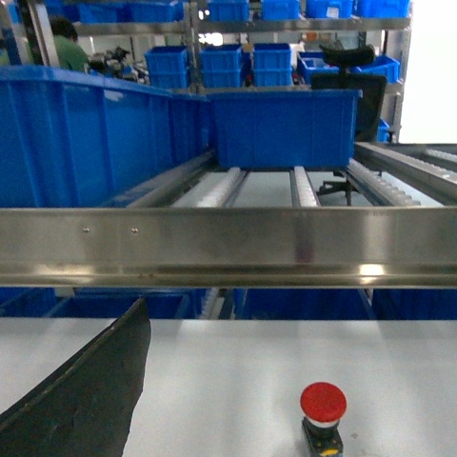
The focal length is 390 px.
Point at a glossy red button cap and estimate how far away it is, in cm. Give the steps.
Position in the image: (323, 399)
Endpoints: (300, 402), (346, 402)
Size in the image = 346 - 300 = 46 px
Actual size: about 3.7 cm
Depth = focal length * actual size / size in the image = 390 * 3.7 / 46 = 31.4 cm
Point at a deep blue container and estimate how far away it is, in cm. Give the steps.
Position in the image: (299, 128)
Endpoints: (217, 130), (355, 128)
Size in the image = sqrt((355 - 217)^2 + (130 - 128)^2) = 138 px
Actual size: about 31.7 cm
Depth = focal length * actual size / size in the image = 390 * 31.7 / 138 = 89.6 cm
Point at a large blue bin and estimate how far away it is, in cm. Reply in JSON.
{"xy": [54, 138], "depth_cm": 43.2}
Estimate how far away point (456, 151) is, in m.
1.335
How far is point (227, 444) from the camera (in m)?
0.359
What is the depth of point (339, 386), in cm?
41.8
